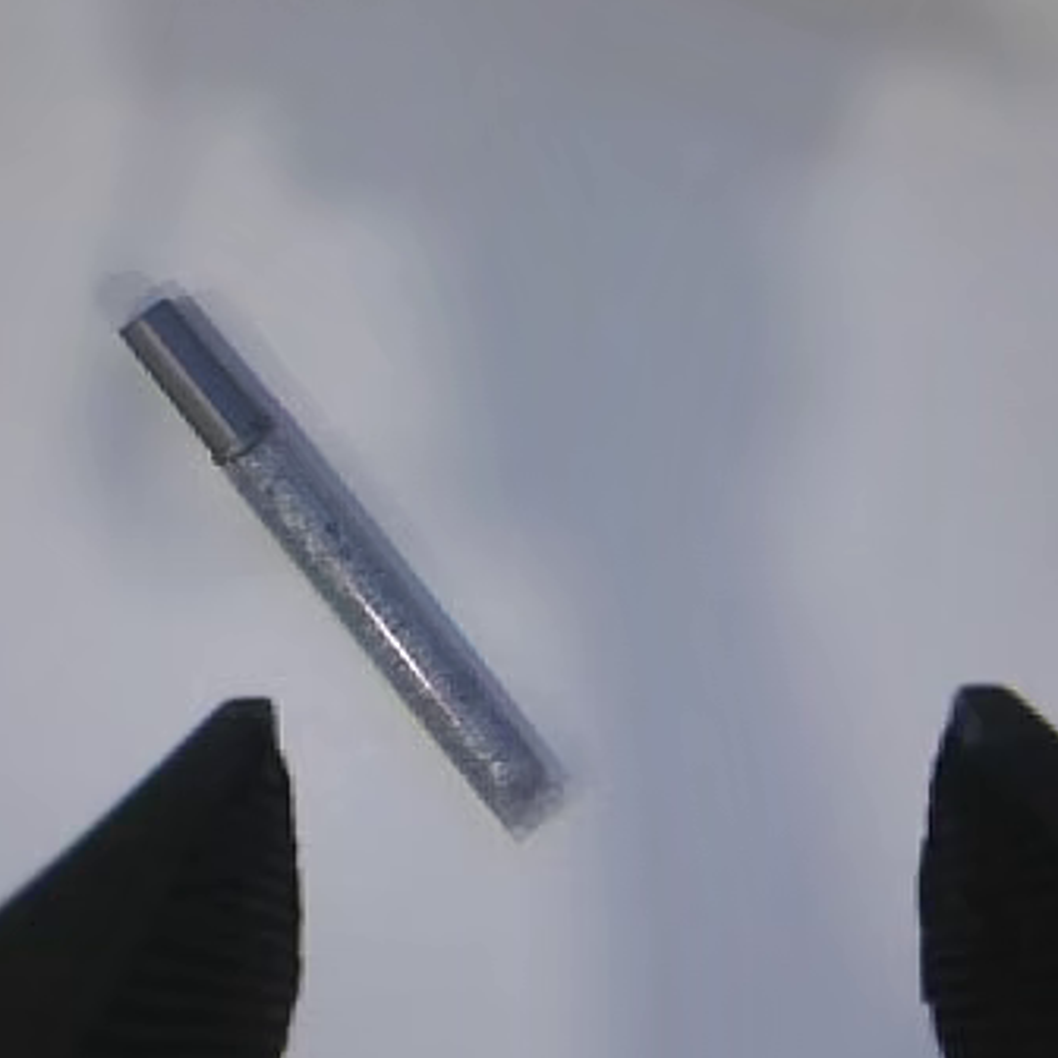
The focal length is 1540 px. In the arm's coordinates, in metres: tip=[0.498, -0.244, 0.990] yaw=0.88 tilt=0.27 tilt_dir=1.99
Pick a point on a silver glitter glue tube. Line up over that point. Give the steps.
Silver glitter glue tube: at (281, 473)
Going straight down, the gripper lands at: (468, 360)
Offset right in the image ≈ -0.037 m
Offset up in the image ≈ -0.019 m
Image right, in the arm's axes = (cos(yaw), sin(yaw)) = (cos(0.88), sin(0.88)) = (0.637, 0.771)
Image up, in the arm's axes = (-sin(yaw), cos(yaw)) = (-0.771, 0.637)
Move = offset right * image right + offset up * image up = -0.037 * (0.637, 0.771) + (-0.019) * (-0.771, 0.637) = (-0.009, -0.041) m
Goal = tip + move = (0.498, -0.244) + (-0.009, -0.041) = (0.489, -0.285) m
Length of the move = sqrt((-0.009)^2 + (-0.041)^2) = 0.042 m
Lined up to begin with (within 0.02 m)? 0.042 >= 0.02, so no
